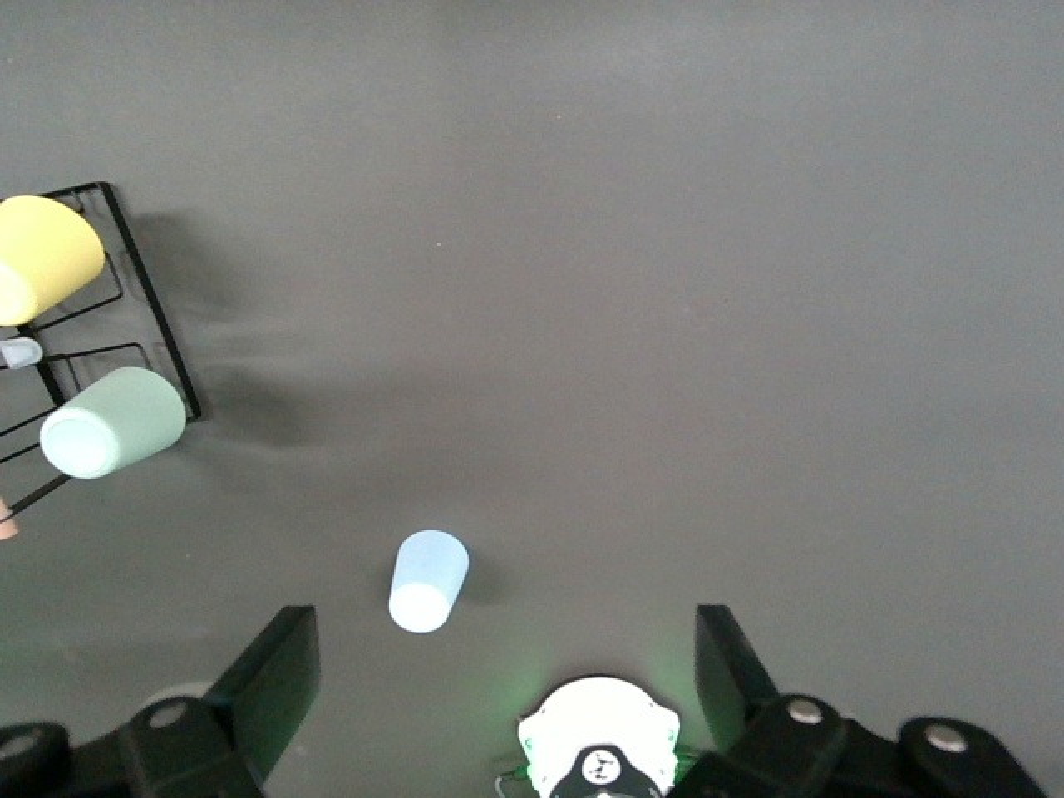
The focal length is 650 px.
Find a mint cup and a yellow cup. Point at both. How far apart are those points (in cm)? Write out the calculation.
Mint cup: pixel (112, 421), depth ≈ 48.0 cm
Yellow cup: pixel (42, 258), depth ≈ 45.8 cm
Difference in the image plane ≈ 12.3 cm
Depth difference = 48.0 - 45.8 = 2.2 cm
Distance = √(difference in the image plane² + depth difference²) = √(12.3² + 2.2²) = 12.5 cm
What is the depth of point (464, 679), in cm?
75.1
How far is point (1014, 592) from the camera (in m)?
0.703
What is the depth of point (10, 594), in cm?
71.4
